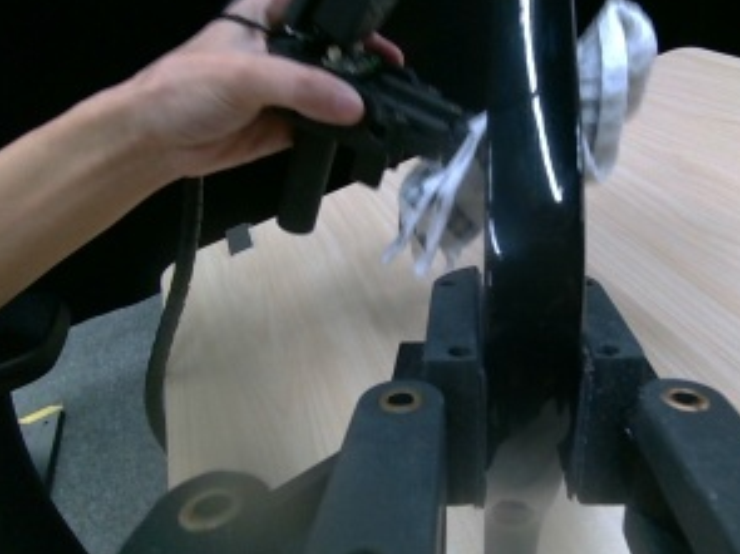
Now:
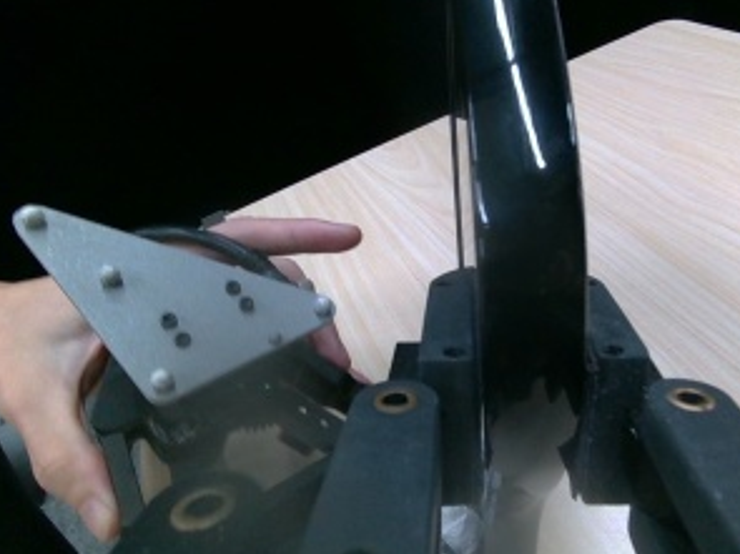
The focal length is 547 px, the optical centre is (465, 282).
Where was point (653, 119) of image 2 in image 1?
[671, 142]
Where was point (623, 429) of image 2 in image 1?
on the gripper
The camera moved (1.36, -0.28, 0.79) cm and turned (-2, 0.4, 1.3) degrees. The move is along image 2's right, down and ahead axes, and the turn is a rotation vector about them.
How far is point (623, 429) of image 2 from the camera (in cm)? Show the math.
In image 1: it moves with the camera, so can't triangulate
Depth by eye ~ 8.0 cm
